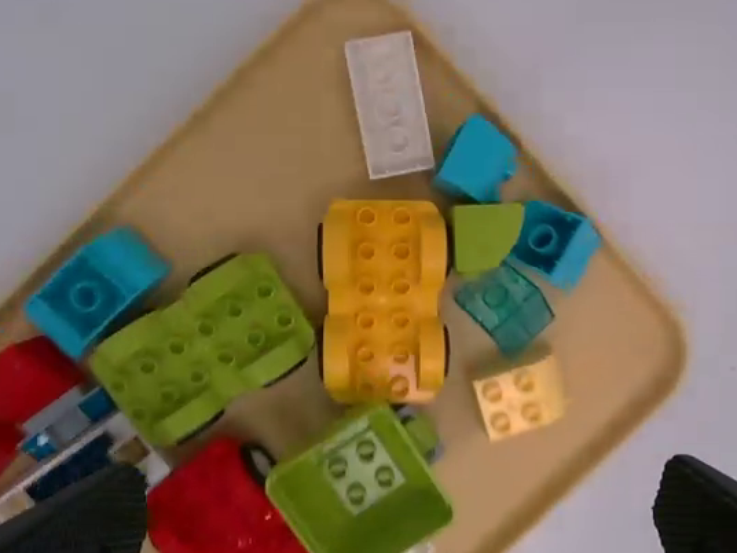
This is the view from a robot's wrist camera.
| measured distance the pale yellow brick near <520, 396> to the white brick near <392, 103> | 16 centimeters. |
| point-to-point distance the teal block near <96, 290>–the green block near <363, 489> | 15 centimeters. |
| pixel <633, 336> camera distance | 28 centimeters. |
